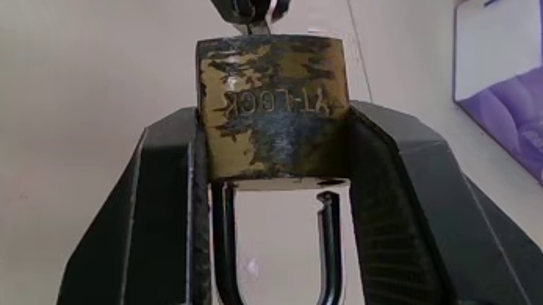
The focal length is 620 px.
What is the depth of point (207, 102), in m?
0.098
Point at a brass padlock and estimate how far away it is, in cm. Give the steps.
Pixel: (273, 91)
Edges: (271, 35), (276, 186)
Span in pixels = √((276 − 271)² + (186 − 35)²) = 151 px
True span ≈ 2.4 cm
Distance from the camera = focal length × true span ÷ span in pixels = 620 × 2.4 ÷ 151 = 9.9 cm
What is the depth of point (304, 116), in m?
0.095
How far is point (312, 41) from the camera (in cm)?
9.8
